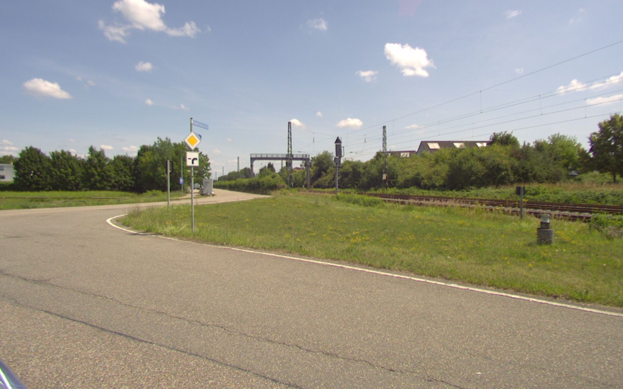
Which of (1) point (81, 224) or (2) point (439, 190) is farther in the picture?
(2) point (439, 190)

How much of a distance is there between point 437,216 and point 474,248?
1181 centimetres

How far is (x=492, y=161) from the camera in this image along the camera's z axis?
47.5 metres

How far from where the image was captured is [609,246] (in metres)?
9.74

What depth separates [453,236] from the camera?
11.7 meters

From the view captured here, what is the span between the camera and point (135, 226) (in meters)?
13.0

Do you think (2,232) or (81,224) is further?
(81,224)

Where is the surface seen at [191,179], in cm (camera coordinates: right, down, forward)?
(-2361, -287, 7388)

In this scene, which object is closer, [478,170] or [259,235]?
[259,235]

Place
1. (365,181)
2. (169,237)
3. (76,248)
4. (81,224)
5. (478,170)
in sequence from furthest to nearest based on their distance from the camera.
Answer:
1. (365,181)
2. (478,170)
3. (81,224)
4. (169,237)
5. (76,248)

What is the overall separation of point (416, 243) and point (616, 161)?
4052 centimetres

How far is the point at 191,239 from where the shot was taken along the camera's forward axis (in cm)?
985

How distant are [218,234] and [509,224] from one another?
12250 millimetres

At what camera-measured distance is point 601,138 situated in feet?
135

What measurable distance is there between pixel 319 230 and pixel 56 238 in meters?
7.84

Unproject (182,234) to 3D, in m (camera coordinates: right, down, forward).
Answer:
(-3.69, 1.10, 10.80)

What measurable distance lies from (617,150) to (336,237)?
42067 mm

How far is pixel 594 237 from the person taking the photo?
12.5 metres

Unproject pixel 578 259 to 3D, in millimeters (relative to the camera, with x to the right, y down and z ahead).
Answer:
(5259, 1240, 7697)

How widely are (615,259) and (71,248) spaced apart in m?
11.2

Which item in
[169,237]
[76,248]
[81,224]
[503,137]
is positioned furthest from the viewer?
[503,137]

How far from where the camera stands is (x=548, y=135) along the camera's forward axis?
61.8 metres

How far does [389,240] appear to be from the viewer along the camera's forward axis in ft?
33.1
